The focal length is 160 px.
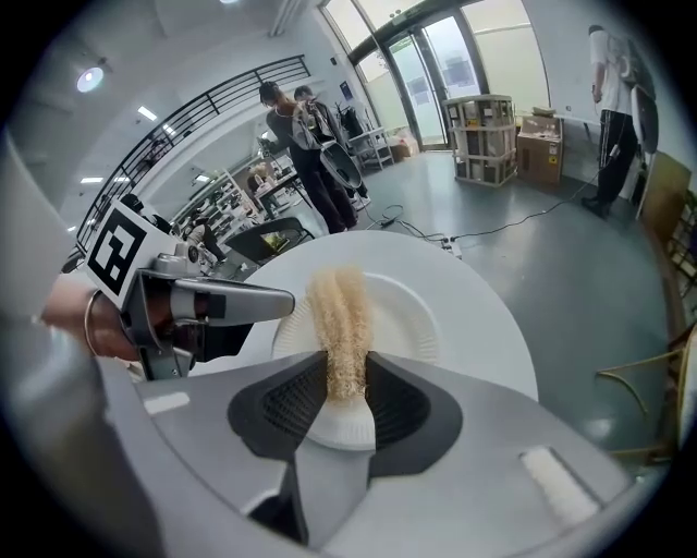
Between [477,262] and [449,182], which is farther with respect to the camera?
[449,182]

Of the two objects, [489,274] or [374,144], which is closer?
[489,274]

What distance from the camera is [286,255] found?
1.108 ft

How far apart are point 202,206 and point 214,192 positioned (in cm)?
43.7

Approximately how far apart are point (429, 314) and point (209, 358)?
23.4 centimetres

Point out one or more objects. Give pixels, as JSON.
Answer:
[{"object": "plate", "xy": [408, 317]}, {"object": "scrubber", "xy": [340, 317]}]

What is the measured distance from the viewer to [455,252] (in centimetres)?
93.9

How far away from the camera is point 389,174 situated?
2.456m

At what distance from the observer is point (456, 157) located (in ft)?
4.658

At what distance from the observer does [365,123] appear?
2791mm

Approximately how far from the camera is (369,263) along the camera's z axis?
0.235m

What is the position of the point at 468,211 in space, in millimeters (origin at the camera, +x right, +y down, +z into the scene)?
(1023, -506, 1164)

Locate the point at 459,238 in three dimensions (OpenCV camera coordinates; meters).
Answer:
(0.789, -0.238, 1.029)

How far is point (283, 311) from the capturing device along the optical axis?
0.148 meters

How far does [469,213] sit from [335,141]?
1267 millimetres

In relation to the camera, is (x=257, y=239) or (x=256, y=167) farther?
(x=256, y=167)

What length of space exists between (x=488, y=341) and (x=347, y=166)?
5.001ft

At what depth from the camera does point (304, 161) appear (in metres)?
1.196
